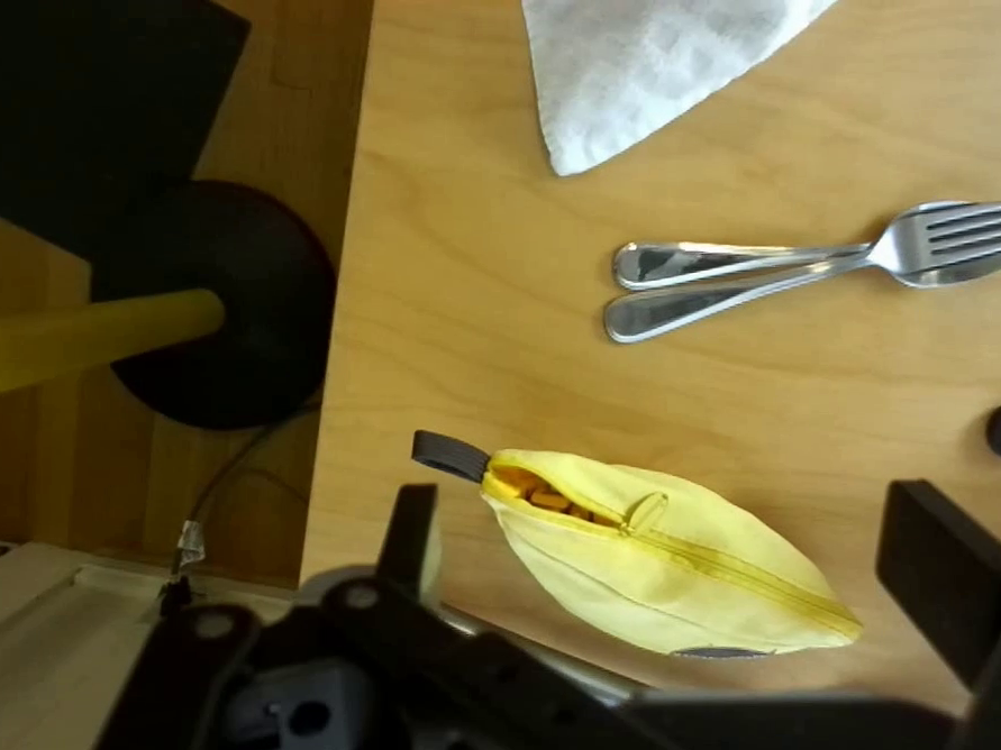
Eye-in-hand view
To fit around the yellow pouch, the fingers should spread 8 centimetres.
Along its longest axis, the yellow pouch measures 19 centimetres.
The z-distance from the camera to the handle at pixel (653, 312) is 42 centimetres.
